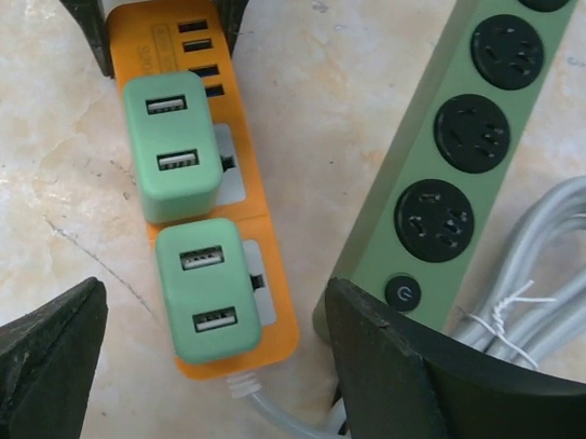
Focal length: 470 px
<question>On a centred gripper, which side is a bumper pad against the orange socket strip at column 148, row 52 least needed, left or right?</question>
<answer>right</answer>
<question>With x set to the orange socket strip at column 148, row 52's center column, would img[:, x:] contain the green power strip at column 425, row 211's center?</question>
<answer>yes</answer>
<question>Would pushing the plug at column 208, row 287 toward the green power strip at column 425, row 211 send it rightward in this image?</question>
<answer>yes</answer>
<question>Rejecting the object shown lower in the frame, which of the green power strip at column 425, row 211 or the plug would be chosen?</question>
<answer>the green power strip</answer>
